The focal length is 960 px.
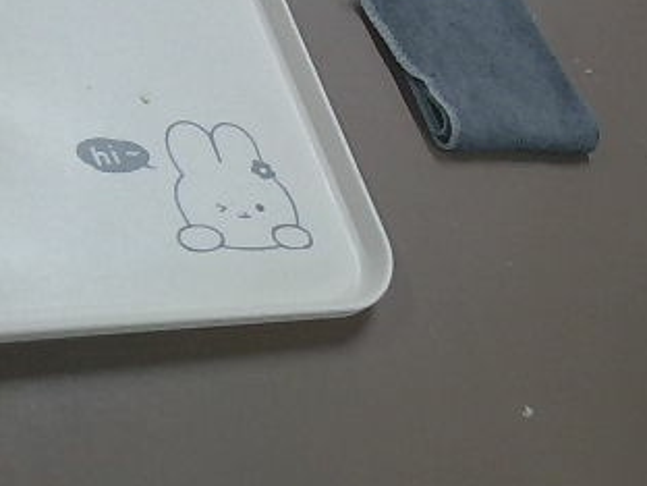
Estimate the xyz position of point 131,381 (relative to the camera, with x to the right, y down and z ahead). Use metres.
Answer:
(-0.064, 0.046, 0.324)

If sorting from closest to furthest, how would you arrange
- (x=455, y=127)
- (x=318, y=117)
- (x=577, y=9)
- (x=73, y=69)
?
(x=73, y=69)
(x=318, y=117)
(x=455, y=127)
(x=577, y=9)

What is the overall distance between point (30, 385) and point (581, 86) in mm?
405

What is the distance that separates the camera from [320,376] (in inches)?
14.29

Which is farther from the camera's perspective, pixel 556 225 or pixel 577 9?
pixel 577 9

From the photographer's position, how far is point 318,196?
416 mm

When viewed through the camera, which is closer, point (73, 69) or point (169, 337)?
point (169, 337)

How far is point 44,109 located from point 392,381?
16.7 cm

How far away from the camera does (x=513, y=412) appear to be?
1.319ft

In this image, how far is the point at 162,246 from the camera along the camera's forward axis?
1.182 feet

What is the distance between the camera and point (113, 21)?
41.5 centimetres

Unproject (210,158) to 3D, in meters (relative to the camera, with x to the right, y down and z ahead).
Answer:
(-0.045, -0.034, 0.397)

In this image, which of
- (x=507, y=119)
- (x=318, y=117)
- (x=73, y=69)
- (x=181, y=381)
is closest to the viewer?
(x=181, y=381)

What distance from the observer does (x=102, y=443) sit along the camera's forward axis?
12.05 inches

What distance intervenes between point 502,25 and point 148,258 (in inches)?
11.67

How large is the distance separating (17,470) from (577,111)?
37.5cm

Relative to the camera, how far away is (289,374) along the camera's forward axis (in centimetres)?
35.6

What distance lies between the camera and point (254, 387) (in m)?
0.345

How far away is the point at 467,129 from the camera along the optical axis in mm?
480

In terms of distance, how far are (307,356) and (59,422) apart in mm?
99

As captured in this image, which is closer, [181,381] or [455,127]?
[181,381]

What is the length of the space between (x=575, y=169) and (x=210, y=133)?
0.226m

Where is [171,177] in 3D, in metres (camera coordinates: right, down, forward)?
(-0.058, -0.025, 0.381)
